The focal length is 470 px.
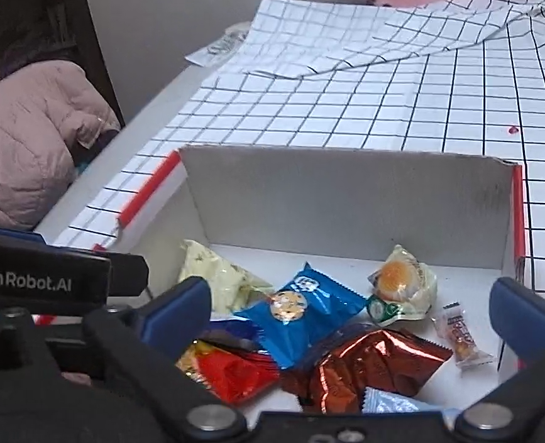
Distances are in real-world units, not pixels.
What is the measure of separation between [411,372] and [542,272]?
168 millimetres

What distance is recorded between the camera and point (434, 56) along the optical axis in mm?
705

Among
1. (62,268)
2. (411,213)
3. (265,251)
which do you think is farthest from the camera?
(265,251)

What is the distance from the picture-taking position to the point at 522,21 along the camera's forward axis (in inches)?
27.12

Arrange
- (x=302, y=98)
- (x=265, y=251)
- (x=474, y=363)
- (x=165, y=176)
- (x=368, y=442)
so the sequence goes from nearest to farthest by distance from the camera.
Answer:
(x=368, y=442) → (x=474, y=363) → (x=165, y=176) → (x=265, y=251) → (x=302, y=98)

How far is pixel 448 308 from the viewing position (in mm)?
325

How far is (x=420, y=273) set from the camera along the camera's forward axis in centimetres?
33.1

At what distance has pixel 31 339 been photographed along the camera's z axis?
79 millimetres

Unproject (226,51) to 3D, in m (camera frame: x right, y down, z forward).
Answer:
(-0.099, -0.334, 0.892)

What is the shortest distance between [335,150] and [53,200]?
867 mm

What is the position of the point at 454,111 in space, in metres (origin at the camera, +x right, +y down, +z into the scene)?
(0.235, -0.142, 0.563)

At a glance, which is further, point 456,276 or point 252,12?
point 252,12

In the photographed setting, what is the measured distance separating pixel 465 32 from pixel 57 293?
81.0cm

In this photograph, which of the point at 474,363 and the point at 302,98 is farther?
the point at 302,98

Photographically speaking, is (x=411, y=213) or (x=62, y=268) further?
(x=411, y=213)

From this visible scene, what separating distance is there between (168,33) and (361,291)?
1.06 metres

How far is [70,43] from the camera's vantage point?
2.85 m

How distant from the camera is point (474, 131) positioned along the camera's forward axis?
51.9 centimetres

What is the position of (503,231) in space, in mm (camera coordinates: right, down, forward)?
(174, 10, 327)

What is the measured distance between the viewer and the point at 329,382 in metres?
0.26

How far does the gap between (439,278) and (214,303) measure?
18.1 centimetres

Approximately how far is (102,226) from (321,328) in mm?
306

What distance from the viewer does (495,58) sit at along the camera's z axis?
66.7 cm
